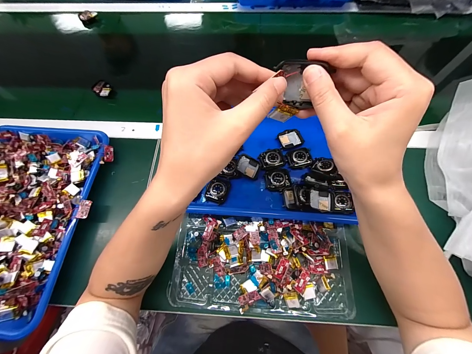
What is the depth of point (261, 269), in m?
0.29
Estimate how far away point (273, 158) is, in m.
0.36
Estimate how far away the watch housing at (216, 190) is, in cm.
34.0
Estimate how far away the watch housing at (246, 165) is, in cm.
35.4
